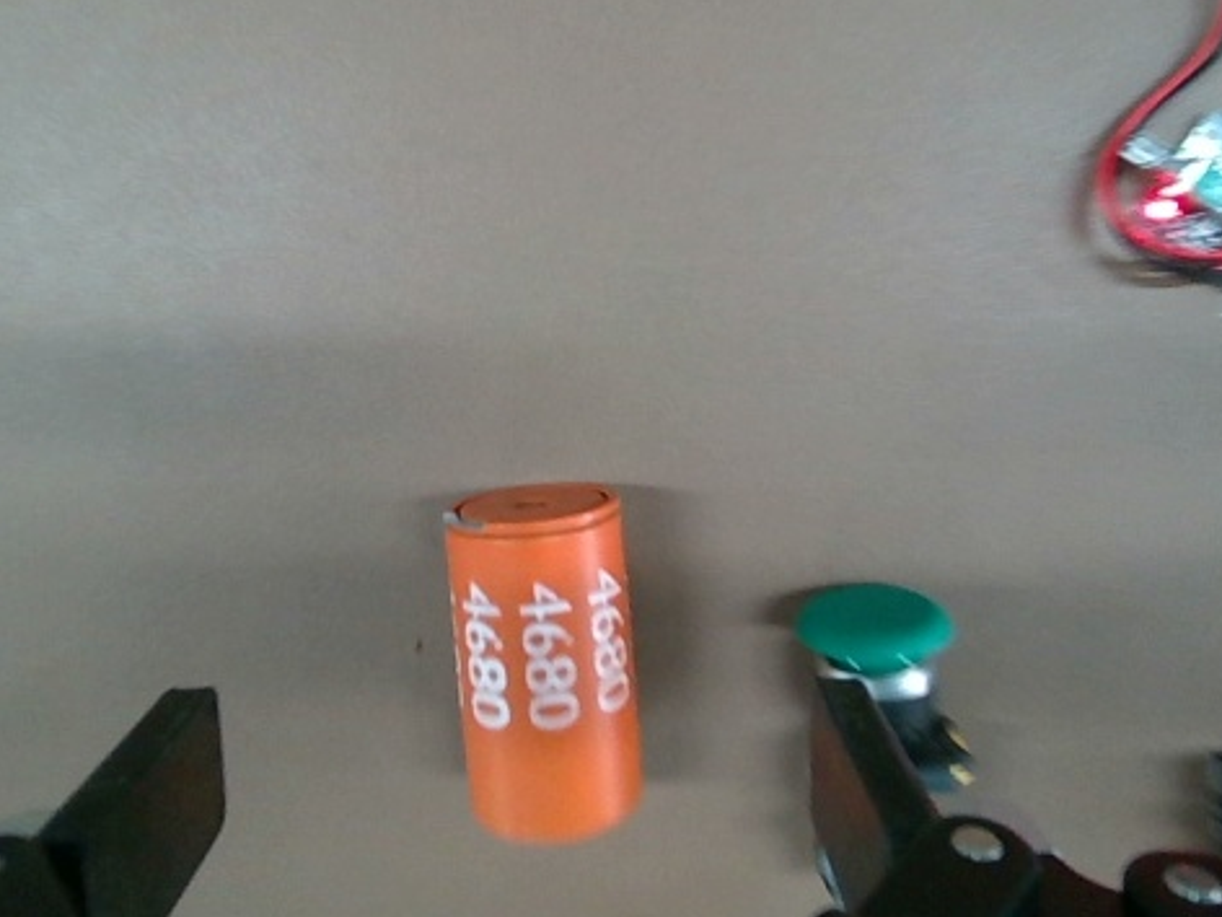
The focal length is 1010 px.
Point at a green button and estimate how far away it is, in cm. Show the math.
Position in the image: (868, 628)
Opposite edges: (796, 629), (954, 629)
Apparent size = 954 - 796 = 158 px
True size ~ 3.9 cm
Distance from the camera = focal length * true size / apparent size = 1010 * 3.9 / 158 = 24.9 cm
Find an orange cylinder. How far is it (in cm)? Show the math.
Position in the image: (534, 550)
Opposite edges: (459, 670), (632, 656)
Apparent size = sqrt((632 - 459)**2 + (670 - 656)**2) = 174 px
True size ~ 4.3 cm
Distance from the camera = focal length * true size / apparent size = 1010 * 4.3 / 174 = 25.0 cm
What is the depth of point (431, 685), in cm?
28.6
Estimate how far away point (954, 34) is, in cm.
26.3
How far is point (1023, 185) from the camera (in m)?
0.263
